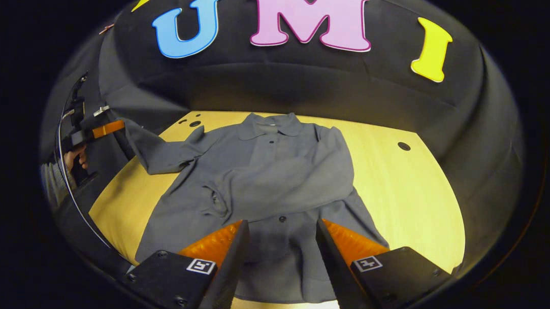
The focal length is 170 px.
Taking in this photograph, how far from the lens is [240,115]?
689mm

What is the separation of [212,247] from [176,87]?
81.5cm

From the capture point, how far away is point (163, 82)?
0.599 metres

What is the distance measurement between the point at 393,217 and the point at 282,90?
0.563 metres

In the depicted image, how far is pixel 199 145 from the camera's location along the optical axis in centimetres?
50.5

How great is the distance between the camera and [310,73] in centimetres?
46.9

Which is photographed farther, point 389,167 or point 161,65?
point 161,65

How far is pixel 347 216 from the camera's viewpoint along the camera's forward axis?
27.1 cm

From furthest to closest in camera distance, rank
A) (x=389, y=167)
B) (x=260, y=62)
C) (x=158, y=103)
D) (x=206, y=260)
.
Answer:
(x=158, y=103), (x=260, y=62), (x=389, y=167), (x=206, y=260)

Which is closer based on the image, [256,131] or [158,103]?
[256,131]

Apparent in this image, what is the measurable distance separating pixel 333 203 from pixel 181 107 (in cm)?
89.4

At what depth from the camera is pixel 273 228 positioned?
0.261m

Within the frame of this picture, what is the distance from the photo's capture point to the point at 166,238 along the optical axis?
23.7 centimetres

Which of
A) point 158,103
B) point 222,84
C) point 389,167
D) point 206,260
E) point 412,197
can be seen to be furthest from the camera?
point 158,103

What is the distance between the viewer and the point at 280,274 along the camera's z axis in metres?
0.189

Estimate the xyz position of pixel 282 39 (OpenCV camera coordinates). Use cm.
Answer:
(2.1, -39.9, 37.9)

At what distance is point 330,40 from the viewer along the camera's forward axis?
1.142 ft

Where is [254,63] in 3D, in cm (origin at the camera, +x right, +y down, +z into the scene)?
(-7.1, -35.2, 47.5)

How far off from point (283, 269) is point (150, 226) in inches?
11.97

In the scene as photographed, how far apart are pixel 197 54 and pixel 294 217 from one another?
0.678m

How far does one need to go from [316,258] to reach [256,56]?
0.621m

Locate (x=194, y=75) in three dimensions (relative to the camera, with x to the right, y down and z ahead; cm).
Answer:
(-34.1, -37.6, 55.4)

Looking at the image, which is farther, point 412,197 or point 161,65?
point 161,65
